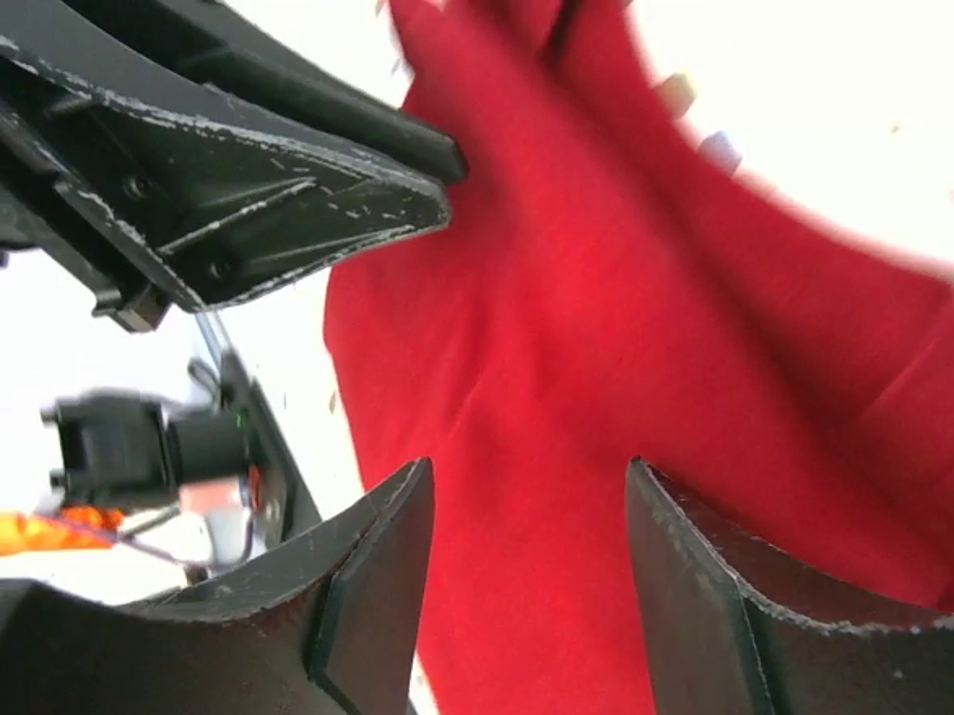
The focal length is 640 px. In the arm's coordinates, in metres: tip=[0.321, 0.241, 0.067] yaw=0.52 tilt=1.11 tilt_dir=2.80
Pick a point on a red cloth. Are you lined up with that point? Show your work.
Red cloth: at (611, 307)
Going straight down, the gripper lands at: (622, 459)
Error right in the picture ≈ 0.000 m
Error up in the picture ≈ 0.039 m
Picture right, in the arm's axes = (cos(yaw), sin(yaw)) = (cos(0.52), sin(0.52)) = (0.868, 0.497)
Picture up, in the arm's axes = (-sin(yaw), cos(yaw)) = (-0.497, 0.868)
Move = error right × picture right + error up × picture up = 0.000 × (0.868, 0.497) + 0.039 × (-0.497, 0.868) = (-0.019, 0.034) m
Goal = tip + move = (0.321, 0.241) + (-0.019, 0.034) = (0.302, 0.275) m
Length of the move = √((-0.019)² + 0.034²) = 0.039 m
Lined up (within 0.02 m)? 0.039 ≥ 0.02, so no
